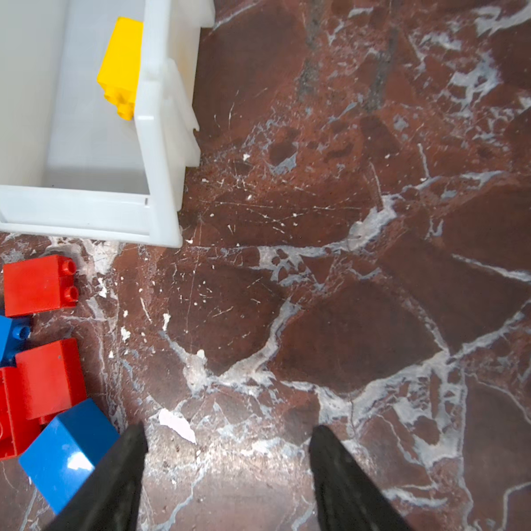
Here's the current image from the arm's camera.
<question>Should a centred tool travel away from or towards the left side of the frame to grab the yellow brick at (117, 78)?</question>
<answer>towards</answer>
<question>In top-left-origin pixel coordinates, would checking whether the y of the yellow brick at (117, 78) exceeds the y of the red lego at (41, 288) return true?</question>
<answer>no</answer>
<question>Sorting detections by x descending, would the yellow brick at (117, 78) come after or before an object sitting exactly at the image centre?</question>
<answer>after</answer>
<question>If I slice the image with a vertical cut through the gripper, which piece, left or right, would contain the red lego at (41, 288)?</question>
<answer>left</answer>
